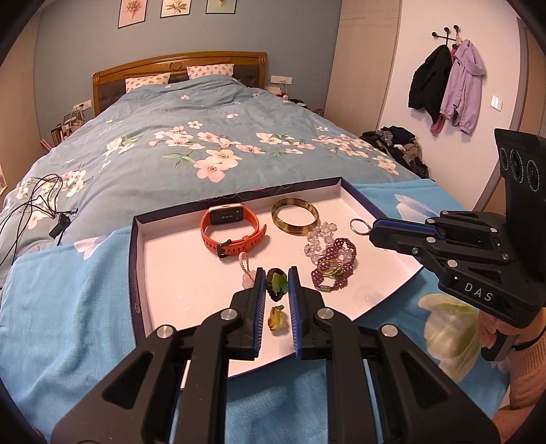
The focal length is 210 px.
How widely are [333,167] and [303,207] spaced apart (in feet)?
1.179

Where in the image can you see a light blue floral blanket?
(68, 307)

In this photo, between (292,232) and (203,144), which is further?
(203,144)

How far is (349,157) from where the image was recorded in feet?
2.283

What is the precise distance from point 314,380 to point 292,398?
2.4cm

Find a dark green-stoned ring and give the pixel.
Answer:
(275, 282)

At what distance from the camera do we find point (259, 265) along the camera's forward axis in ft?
0.698

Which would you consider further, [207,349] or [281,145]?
[281,145]

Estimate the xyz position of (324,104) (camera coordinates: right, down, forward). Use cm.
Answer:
(62.8, -148.9, 236.5)

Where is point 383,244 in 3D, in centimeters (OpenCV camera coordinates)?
(8.4, 1.9, 14.8)

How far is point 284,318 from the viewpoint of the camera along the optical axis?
165mm

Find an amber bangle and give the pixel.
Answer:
[295, 217]

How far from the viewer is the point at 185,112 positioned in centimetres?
89.2

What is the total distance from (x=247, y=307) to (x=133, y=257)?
149mm

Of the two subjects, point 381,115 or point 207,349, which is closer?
point 207,349

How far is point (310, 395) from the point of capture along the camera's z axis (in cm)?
12.0

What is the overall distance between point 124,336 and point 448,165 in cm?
185.7

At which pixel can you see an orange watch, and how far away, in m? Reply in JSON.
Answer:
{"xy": [232, 229], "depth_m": 0.246}

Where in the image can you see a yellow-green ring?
(277, 318)

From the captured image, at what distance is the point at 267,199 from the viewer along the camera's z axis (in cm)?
27.5

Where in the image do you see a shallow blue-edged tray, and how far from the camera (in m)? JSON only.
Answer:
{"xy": [177, 273], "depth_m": 0.191}

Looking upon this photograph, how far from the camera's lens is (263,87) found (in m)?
1.859

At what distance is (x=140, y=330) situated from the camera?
12.0 cm
